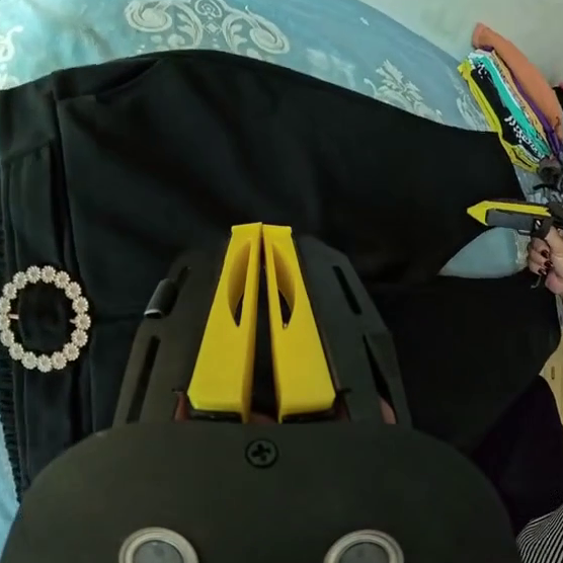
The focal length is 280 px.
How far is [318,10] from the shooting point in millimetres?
480

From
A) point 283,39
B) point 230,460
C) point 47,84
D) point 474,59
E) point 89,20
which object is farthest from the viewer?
point 474,59

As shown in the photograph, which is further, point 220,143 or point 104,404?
point 220,143

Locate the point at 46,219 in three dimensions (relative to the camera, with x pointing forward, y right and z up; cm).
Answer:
(20.6, -22.0, 5.1)

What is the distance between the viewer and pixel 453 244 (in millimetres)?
486

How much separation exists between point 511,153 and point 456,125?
383 mm

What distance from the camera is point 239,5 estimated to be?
377mm

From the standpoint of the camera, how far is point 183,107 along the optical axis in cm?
27.1

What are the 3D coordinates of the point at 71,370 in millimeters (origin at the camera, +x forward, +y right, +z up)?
(204, -181, -84)

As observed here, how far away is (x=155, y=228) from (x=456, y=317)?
1.548 ft

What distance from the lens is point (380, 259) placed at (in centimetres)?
38.2

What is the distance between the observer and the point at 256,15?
0.39 meters

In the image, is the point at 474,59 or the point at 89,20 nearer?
the point at 89,20

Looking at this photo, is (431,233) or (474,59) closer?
(431,233)

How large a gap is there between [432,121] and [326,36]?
0.33m

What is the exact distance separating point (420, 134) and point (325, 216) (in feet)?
1.23

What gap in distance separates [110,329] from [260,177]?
9.02 inches

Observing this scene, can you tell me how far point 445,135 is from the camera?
577 mm

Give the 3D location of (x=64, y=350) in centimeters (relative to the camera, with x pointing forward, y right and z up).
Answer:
(20.3, -18.7, -6.7)

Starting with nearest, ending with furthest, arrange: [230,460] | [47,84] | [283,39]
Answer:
[230,460] < [47,84] < [283,39]

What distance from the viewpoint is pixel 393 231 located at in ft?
1.35

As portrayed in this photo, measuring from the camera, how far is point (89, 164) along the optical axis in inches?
8.61

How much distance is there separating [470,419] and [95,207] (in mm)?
631
